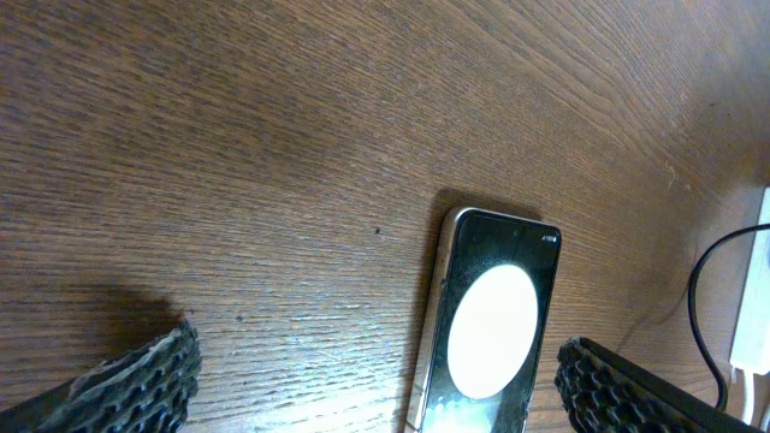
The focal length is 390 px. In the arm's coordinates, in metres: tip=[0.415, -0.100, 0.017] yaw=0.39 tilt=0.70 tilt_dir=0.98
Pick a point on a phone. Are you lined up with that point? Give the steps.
Phone: pixel (498, 247)
Where the gripper would land if lowered vertically: (323, 317)
Offset right in the image ~ 0.071 m
Offset up in the image ~ 0.018 m
Image right, in the arm's axes = (cos(yaw), sin(yaw)) = (cos(0.39), sin(0.39)) = (0.925, 0.380)
Image up, in the arm's axes = (-sin(yaw), cos(yaw)) = (-0.380, 0.925)
Move = offset right * image right + offset up * image up = 0.071 * (0.925, 0.380) + 0.018 * (-0.380, 0.925) = (0.059, 0.044) m
Target = tip + move = (0.415, -0.100) + (0.059, 0.044) = (0.474, -0.056) m
Length of the move = sqrt(0.059**2 + 0.044**2) = 0.074 m
Lined up (within 0.02 m)? 0.074 >= 0.02, so no
